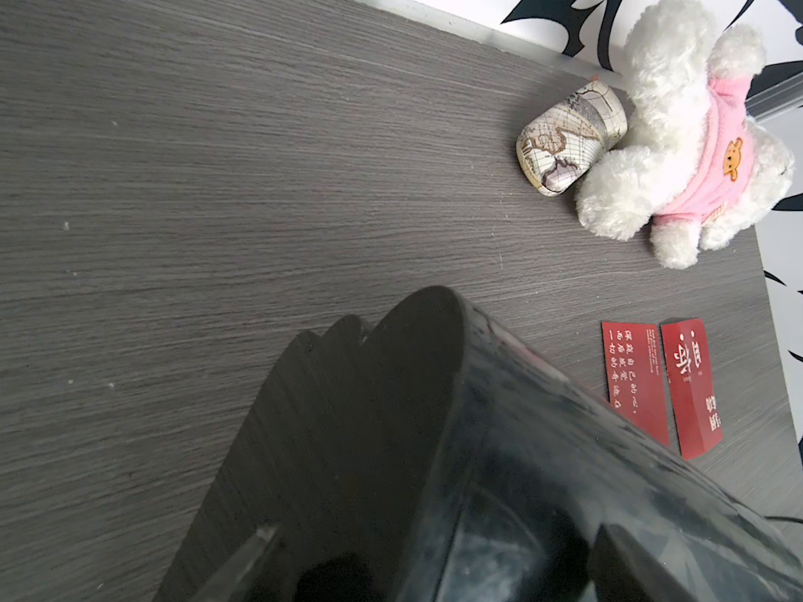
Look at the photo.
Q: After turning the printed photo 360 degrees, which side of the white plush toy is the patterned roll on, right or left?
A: Left
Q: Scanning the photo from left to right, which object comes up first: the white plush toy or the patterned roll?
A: The patterned roll
